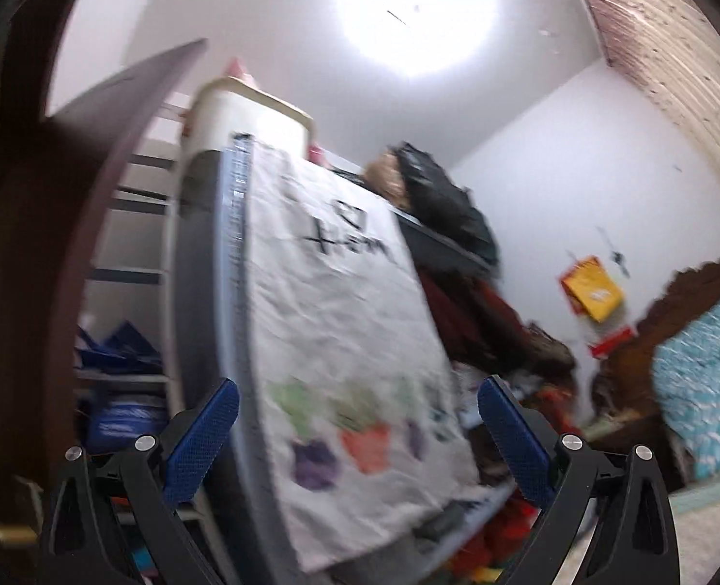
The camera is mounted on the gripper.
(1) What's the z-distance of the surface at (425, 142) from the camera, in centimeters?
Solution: 246.2cm
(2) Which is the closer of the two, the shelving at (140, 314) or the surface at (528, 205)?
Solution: the shelving at (140, 314)
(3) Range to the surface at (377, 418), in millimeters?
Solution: 573mm
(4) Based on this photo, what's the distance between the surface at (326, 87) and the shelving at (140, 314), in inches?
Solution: 76.0in
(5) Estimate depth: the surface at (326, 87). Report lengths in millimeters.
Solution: 1820mm
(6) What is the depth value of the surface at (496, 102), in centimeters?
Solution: 209.7cm
